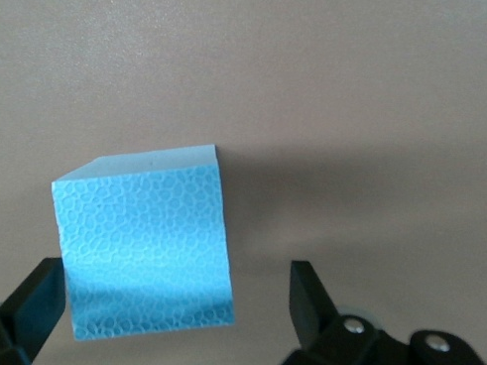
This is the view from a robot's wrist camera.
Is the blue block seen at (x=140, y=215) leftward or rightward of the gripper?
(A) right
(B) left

B

